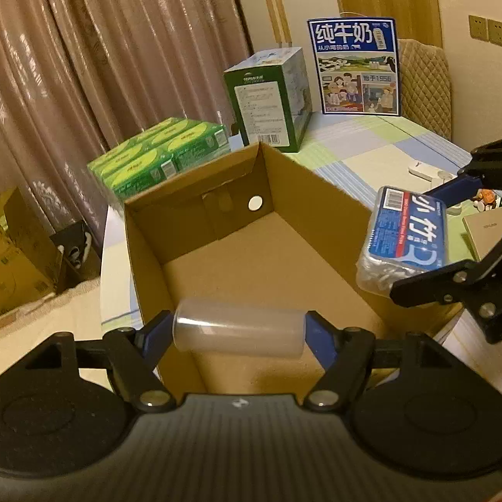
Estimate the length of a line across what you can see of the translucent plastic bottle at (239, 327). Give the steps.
Physical span ≈ 2.6 cm
Opposite edges: (237, 354), (241, 304)
Span in the image = sqrt((241 - 237)^2 + (354 - 304)^2) = 50 px
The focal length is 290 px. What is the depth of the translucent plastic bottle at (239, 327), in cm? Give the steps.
Depth = focal length * physical span / span in the image = 290 * 2.6 / 50 = 15.1 cm
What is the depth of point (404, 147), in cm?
53.4
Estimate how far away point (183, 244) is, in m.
0.43
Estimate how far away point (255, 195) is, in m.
0.44
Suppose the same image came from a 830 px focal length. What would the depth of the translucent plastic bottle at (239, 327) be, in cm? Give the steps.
Depth = focal length * physical span / span in the image = 830 * 2.6 / 50 = 43.2 cm
